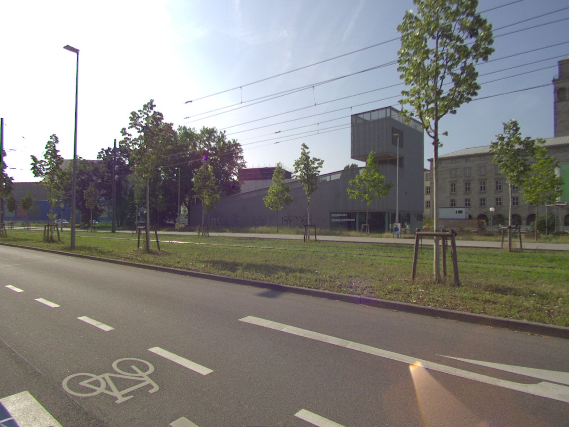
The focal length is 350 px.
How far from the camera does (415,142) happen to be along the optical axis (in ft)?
143

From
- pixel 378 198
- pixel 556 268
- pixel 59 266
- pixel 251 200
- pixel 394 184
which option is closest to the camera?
pixel 556 268

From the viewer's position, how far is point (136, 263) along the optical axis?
34.3 ft

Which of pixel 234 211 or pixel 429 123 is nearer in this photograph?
pixel 429 123

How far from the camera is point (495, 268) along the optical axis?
8.86 metres

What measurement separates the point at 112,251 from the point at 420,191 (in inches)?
1518

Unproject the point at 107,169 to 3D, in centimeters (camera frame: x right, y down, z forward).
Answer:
(-3563, -853, 6891)

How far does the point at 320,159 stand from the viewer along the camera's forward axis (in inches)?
837

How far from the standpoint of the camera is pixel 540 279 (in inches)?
297

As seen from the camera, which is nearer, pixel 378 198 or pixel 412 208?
pixel 378 198

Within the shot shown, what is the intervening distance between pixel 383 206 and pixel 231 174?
41.5 meters

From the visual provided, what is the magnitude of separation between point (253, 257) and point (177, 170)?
51.0 meters

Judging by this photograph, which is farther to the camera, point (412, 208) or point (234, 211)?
point (234, 211)

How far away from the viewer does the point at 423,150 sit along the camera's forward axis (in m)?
45.3

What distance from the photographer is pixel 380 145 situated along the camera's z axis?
128 ft

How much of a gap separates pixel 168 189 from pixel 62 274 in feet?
171

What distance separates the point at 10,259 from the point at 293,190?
36509mm

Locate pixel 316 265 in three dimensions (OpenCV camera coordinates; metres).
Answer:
(0.86, 1.39, 9.88)

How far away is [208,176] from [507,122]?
64.6ft

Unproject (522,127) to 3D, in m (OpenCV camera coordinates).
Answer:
(10.06, -3.54, 15.85)

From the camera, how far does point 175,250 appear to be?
582 inches

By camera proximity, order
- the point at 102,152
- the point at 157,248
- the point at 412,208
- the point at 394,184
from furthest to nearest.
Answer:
the point at 102,152
the point at 412,208
the point at 394,184
the point at 157,248

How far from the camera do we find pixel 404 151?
41.0 metres
